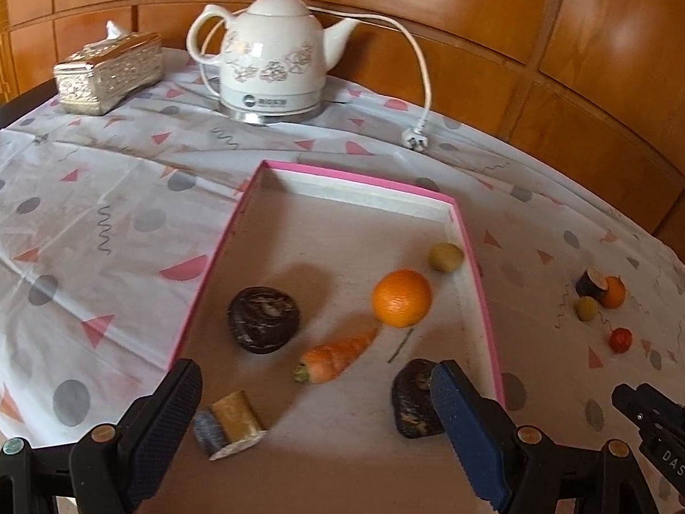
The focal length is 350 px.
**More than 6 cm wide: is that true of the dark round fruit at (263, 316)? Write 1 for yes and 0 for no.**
0

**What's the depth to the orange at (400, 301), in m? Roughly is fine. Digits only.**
0.21

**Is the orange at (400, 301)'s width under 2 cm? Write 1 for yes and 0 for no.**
0

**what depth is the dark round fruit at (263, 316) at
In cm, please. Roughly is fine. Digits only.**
20

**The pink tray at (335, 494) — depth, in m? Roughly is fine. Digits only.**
0.16

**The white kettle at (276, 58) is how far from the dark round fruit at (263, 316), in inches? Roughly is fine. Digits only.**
13

